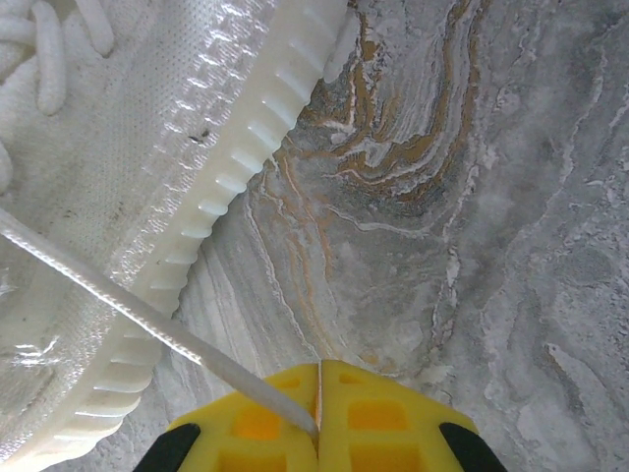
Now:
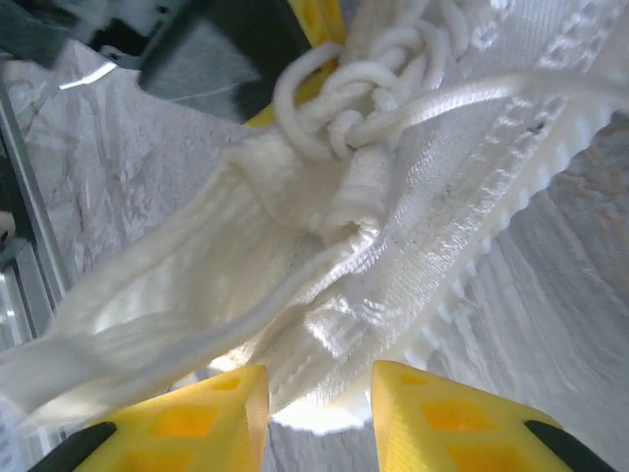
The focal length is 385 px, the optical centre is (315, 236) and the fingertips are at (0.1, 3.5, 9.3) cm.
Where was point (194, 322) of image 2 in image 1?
out of view
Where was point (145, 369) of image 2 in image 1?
out of view
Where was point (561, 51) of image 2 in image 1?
[218, 47]
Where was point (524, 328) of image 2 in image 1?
[220, 342]
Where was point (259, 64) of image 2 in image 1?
out of view
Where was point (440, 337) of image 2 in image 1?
[147, 355]
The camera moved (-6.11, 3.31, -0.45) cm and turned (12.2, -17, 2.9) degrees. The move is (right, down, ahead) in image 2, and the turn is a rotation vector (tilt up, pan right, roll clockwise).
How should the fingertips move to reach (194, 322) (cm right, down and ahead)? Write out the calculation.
In image 1: out of view, so can't triangulate
Depth by eye ≈ 9.4 cm
Right of the camera = (x - centre x) * depth / focal length = (194 - 315) * 9.4 / 385 = -3.0 cm
Down from the camera = (y - centre y) * depth / focal length = (322 - 236) * 9.4 / 385 = 2.1 cm
From the fingertips = (right, down, depth) - fingertips = (-3.0, 2.1, 9.4) - (0.1, 3.5, 9.3) = (-3.1, -1.4, 0.1) cm
Between the fingers? maybe
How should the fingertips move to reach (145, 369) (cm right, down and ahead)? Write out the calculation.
In image 1: out of view, so can't triangulate
Depth by eye ≈ 7.6 cm
Right of the camera = (x - centre x) * depth / focal length = (145 - 315) * 7.6 / 385 = -3.4 cm
Down from the camera = (y - centre y) * depth / focal length = (369 - 236) * 7.6 / 385 = 2.6 cm
From the fingertips = (right, down, depth) - fingertips = (-3.4, 2.6, 7.6) - (0.1, 3.5, 9.3) = (-3.5, -0.9, -1.7) cm
Between the fingers? maybe
